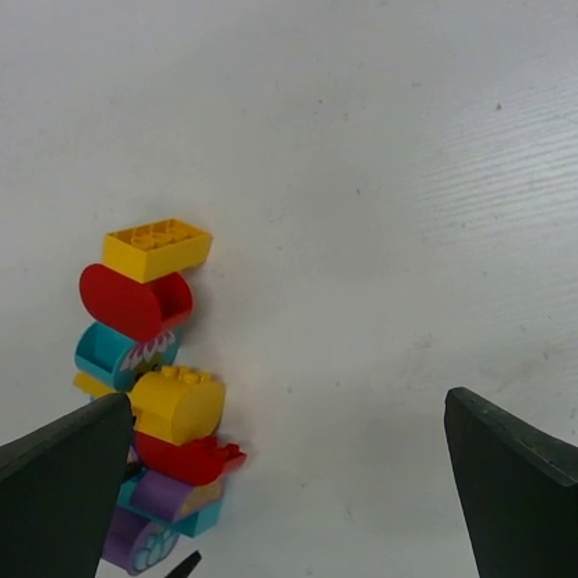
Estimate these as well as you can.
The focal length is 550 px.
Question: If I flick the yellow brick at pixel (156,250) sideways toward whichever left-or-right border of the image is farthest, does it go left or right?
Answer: right

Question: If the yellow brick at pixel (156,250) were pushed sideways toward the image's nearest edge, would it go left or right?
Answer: left

